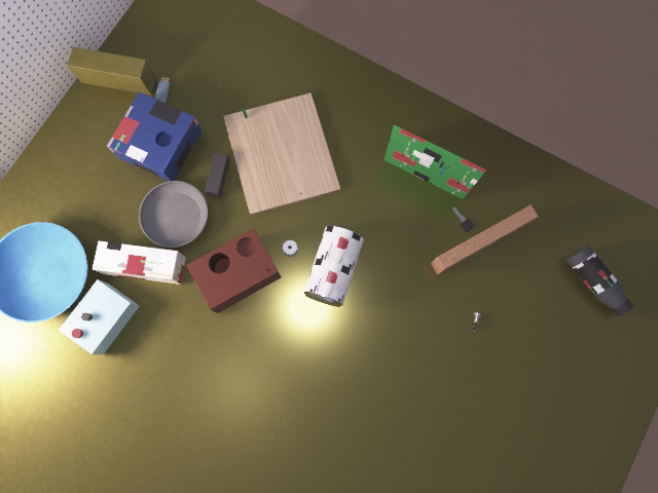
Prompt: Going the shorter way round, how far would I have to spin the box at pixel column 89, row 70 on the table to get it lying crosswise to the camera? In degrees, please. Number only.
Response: 11

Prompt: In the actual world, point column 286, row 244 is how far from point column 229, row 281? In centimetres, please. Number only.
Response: 11.5

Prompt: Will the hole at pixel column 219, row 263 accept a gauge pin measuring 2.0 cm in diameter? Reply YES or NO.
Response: YES

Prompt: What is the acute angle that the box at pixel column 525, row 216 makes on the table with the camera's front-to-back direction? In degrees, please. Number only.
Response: 60

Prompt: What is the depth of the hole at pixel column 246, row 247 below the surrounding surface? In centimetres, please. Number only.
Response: 0.8

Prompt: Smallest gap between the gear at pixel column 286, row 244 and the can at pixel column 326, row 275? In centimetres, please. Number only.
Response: 3.5

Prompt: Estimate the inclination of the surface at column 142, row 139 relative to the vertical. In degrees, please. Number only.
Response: 90

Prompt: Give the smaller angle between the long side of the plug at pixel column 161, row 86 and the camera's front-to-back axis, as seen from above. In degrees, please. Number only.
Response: 8

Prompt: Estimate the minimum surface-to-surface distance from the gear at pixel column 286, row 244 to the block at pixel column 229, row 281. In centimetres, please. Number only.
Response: 2.4

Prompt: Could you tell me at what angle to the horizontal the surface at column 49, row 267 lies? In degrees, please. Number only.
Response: 0

